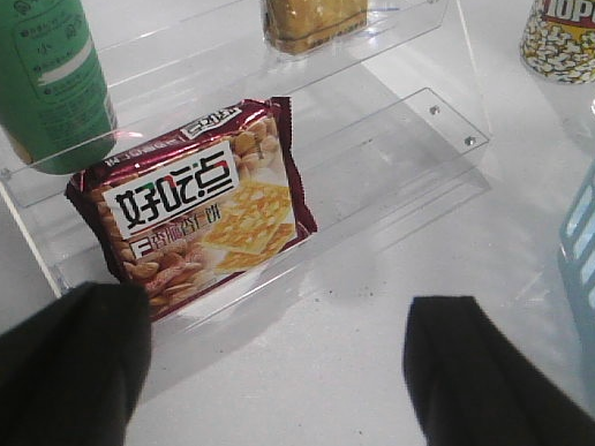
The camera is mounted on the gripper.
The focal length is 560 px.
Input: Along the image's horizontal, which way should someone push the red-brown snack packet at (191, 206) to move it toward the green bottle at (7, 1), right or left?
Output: Left
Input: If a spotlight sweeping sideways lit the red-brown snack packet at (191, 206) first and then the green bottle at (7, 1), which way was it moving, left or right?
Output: Left
